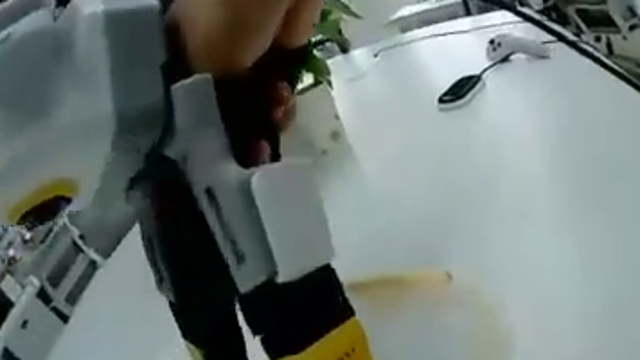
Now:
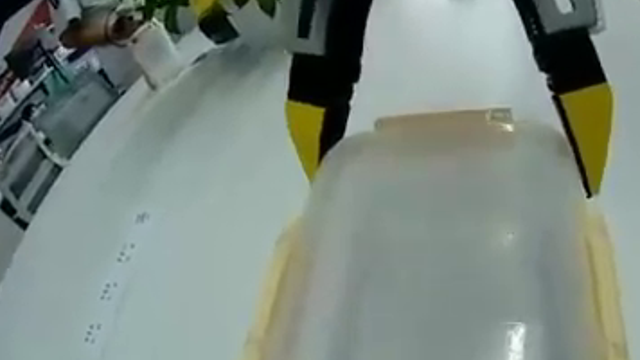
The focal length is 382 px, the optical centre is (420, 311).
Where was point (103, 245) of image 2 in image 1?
out of view
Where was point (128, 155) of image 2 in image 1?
[144, 294]
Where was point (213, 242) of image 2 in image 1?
out of view
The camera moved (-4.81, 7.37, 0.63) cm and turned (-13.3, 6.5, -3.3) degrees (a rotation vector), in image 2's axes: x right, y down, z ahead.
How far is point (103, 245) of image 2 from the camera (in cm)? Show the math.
Same point in image 1: out of view, so can't triangulate
Depth by eye ≈ 30.7 cm
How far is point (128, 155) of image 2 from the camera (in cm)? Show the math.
Same point in image 1: (144, 294)
Lens distortion: too large to triangulate
Depth by eye ≈ 40.8 cm
